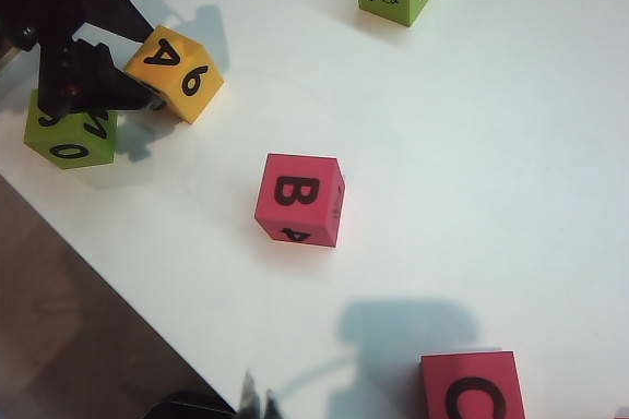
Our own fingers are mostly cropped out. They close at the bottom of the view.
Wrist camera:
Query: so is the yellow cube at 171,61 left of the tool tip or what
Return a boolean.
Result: True
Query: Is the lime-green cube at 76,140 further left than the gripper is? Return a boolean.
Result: True
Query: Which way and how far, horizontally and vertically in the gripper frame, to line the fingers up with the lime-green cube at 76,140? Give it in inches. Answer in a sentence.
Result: It's 7.2 inches left and 3.0 inches down in the gripper's frame.
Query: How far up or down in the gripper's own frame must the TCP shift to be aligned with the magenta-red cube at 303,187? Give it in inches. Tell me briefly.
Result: It's 3.1 inches down in the gripper's frame.
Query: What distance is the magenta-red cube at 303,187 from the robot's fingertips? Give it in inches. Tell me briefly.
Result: About 9.9 inches from the magenta-red cube at 303,187.
